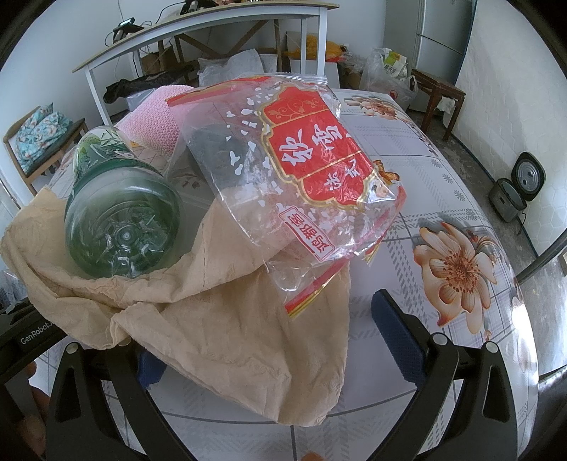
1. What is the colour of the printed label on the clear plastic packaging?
Mainly red.
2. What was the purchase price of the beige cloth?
The price of the beige cloth cannot be determined from the photo.
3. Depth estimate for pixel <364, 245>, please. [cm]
Around 11.3 centimeters.
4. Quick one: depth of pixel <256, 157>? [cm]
Around 10.2 centimeters.
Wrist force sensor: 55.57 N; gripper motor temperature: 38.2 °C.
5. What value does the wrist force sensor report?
The wrist force sensor reports 55.57 N.
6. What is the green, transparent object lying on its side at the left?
It is a plastic bottle.
